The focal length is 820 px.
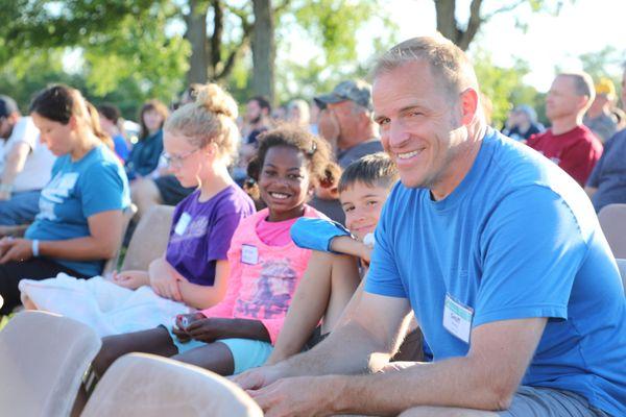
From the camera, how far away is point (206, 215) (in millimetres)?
3852

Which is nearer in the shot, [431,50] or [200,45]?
[431,50]

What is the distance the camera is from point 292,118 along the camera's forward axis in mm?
10438

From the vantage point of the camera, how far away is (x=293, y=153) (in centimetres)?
359

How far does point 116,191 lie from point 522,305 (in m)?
3.20

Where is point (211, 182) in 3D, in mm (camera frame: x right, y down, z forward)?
(-492, -124, 3963)

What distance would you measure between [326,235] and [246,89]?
163 feet

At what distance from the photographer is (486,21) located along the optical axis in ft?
39.6

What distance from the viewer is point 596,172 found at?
513 centimetres

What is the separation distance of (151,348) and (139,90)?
113ft

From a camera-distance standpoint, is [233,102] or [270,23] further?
[270,23]

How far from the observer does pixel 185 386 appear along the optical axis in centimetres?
154

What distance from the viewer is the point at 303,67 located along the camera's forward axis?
92.0ft

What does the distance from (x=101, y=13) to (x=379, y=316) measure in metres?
17.2

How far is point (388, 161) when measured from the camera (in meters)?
3.22

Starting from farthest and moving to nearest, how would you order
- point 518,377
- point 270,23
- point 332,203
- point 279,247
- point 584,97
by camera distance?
1. point 270,23
2. point 584,97
3. point 332,203
4. point 279,247
5. point 518,377

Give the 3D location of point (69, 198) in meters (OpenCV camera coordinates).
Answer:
(-1.39, -0.06, 4.68)

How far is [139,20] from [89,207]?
15.0 metres

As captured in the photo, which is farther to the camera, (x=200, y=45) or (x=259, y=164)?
(x=200, y=45)

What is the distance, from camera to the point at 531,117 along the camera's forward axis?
37.0 ft

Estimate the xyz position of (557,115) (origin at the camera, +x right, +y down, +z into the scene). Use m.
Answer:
(1.78, -0.68, 5.96)

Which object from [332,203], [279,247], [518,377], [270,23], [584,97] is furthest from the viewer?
[270,23]

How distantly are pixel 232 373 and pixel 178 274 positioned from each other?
0.88 m
